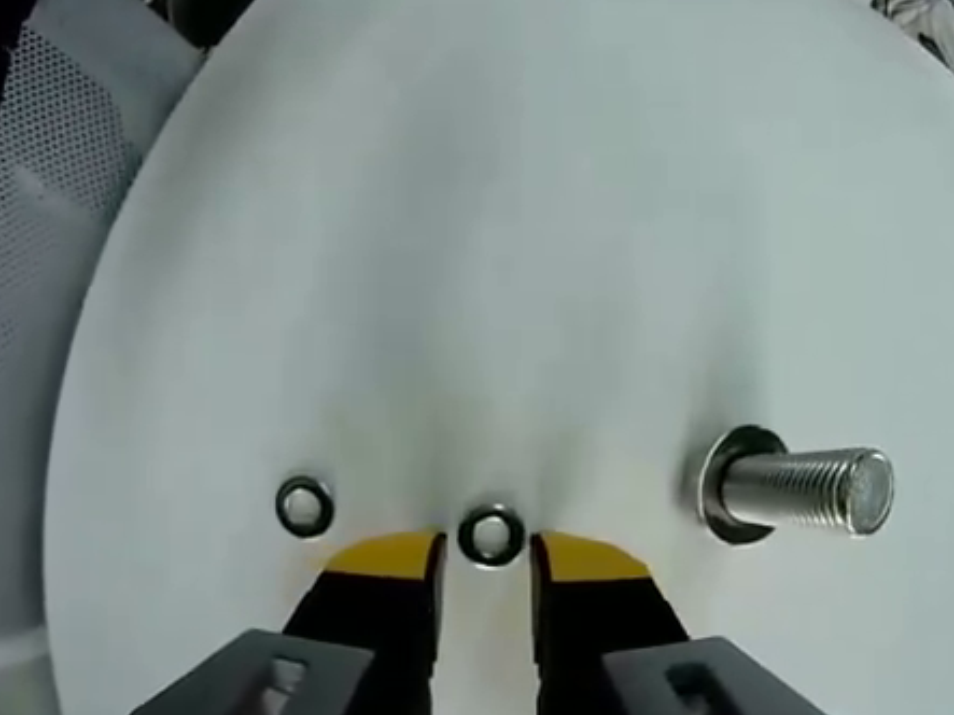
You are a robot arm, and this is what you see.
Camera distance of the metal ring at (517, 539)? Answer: The metal ring at (517, 539) appears at a camera distance of 12.1 centimeters.
